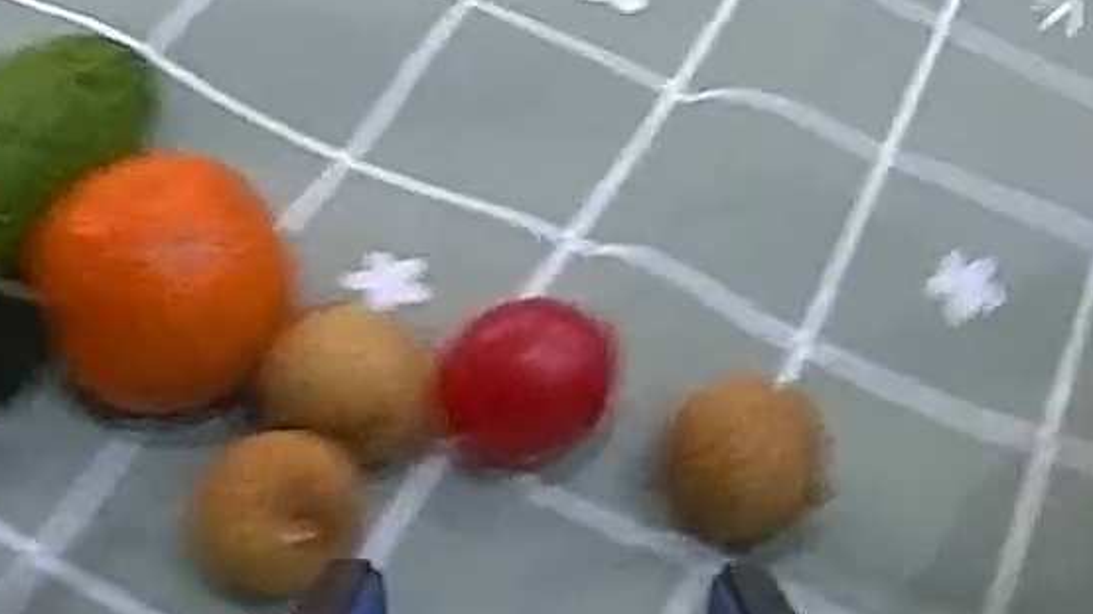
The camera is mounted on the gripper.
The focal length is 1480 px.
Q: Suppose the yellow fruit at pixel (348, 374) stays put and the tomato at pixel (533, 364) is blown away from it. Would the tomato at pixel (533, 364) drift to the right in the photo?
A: Yes
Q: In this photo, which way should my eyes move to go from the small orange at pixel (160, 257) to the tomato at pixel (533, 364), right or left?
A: Right
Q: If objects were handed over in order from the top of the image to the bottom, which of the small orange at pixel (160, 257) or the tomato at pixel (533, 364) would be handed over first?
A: The small orange
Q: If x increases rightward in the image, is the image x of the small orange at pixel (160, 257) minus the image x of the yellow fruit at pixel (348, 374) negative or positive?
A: Negative
